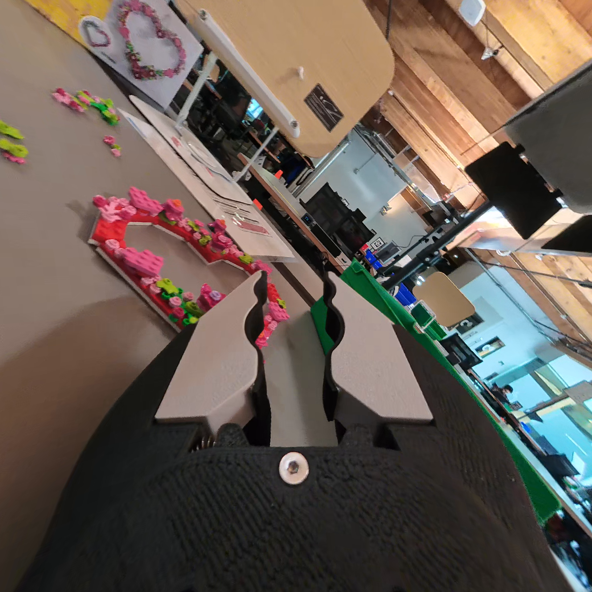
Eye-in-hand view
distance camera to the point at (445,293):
161.3 cm
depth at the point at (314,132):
45.5 cm
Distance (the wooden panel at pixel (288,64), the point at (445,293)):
159.0 cm
